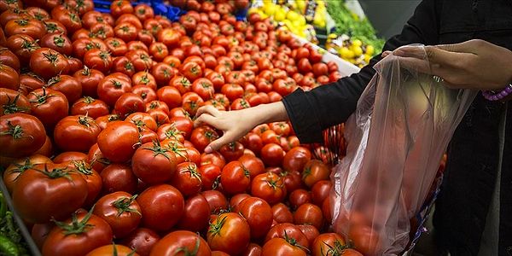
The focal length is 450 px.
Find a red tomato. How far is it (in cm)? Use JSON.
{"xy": [49, 193], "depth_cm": 46.1}
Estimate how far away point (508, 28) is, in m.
0.61
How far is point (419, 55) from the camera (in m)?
0.53
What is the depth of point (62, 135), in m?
0.59
